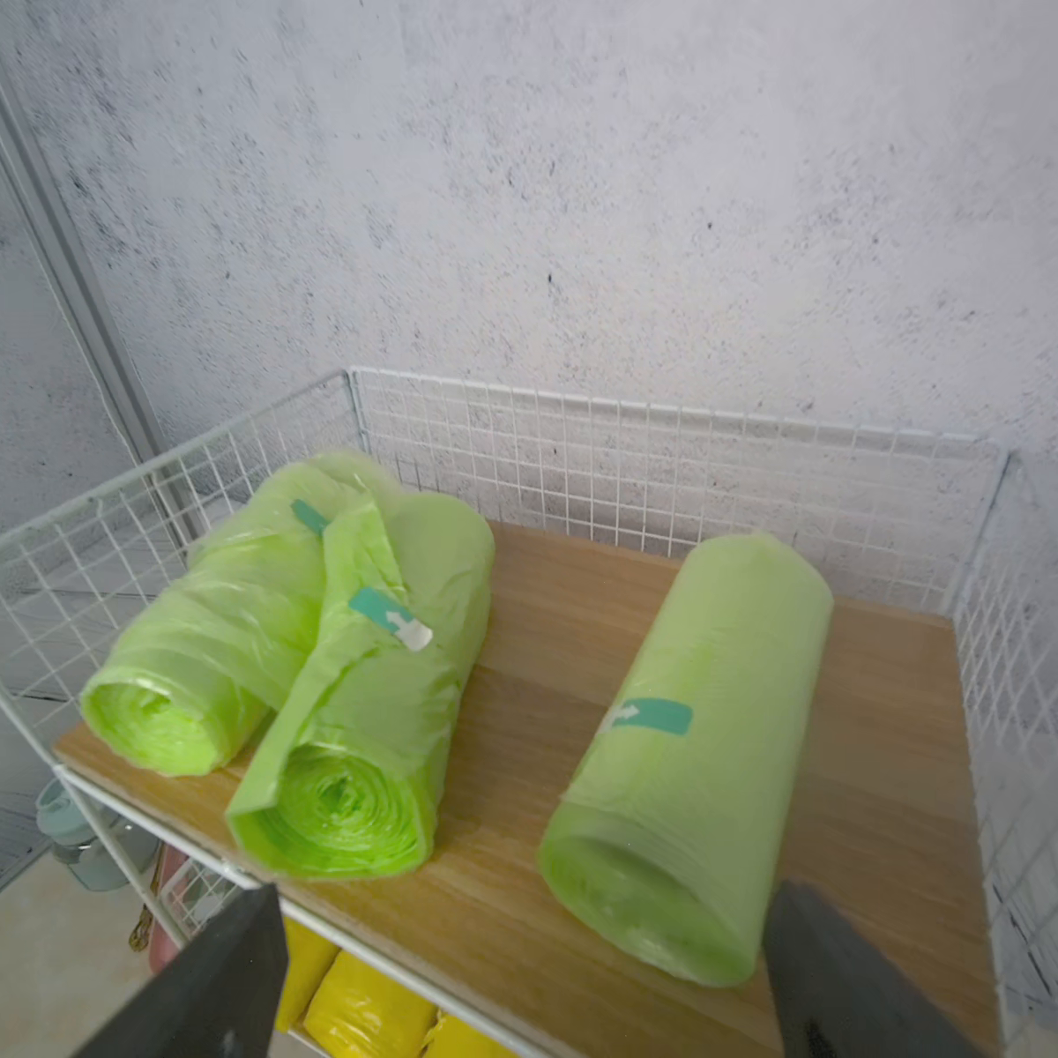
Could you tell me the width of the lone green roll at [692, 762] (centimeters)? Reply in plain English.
Best guess: 5.3cm.
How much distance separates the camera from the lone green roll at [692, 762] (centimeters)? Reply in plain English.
The camera is 14.5cm from the lone green roll at [692, 762].
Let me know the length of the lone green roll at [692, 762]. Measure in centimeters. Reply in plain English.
It's about 12.6cm long.
